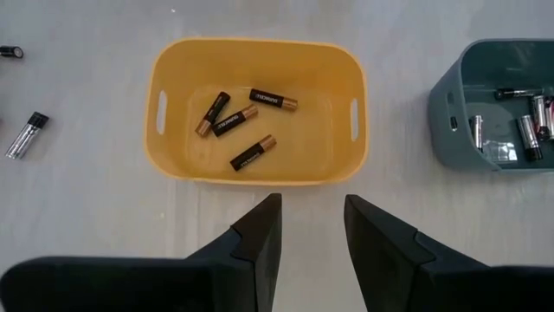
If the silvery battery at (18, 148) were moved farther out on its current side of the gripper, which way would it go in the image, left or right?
left
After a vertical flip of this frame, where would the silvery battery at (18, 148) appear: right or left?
left
